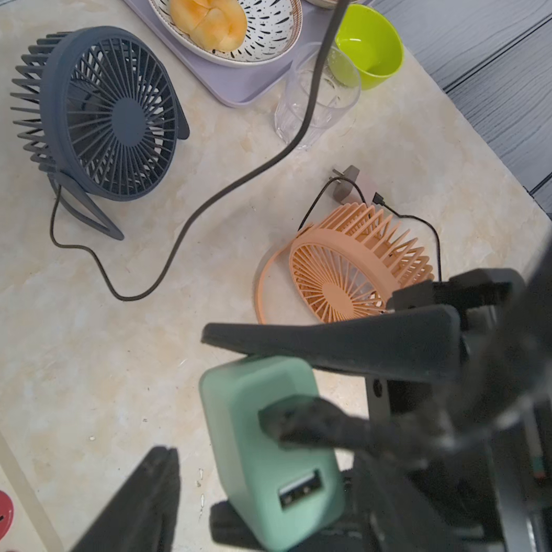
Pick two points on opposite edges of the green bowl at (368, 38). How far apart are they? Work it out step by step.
Actual span ~ 10.8 cm
Edges: (348, 7), (389, 76)
Span in pixels = sqrt((389 - 348)**2 + (76 - 7)**2) = 80 px
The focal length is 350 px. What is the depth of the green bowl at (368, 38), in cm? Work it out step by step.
Depth = focal length * actual span / span in pixels = 350 * 10.8 / 80 = 47.3 cm
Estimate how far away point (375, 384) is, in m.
0.148
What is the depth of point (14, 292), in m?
0.321
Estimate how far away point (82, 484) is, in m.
0.301
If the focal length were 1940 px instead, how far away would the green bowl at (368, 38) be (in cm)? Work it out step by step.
Depth = focal length * actual span / span in pixels = 1940 * 10.8 / 80 = 261.9 cm
